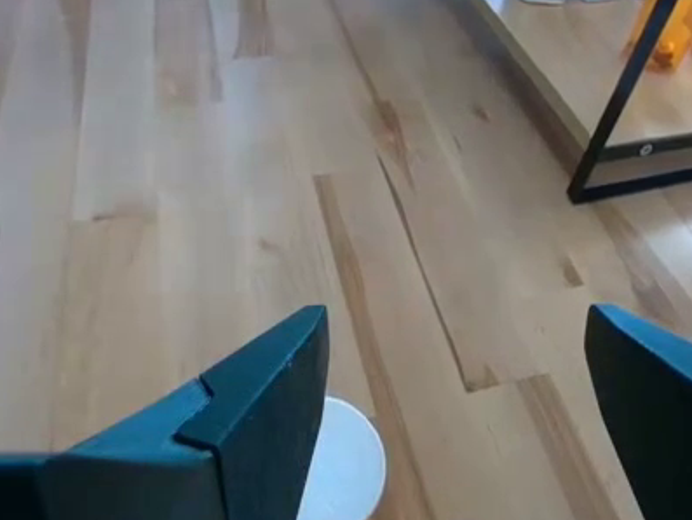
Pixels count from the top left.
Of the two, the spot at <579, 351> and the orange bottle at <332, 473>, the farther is the spot at <579, 351>.
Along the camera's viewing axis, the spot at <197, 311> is 286 mm out.
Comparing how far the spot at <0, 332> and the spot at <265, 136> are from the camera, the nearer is the spot at <0, 332>.
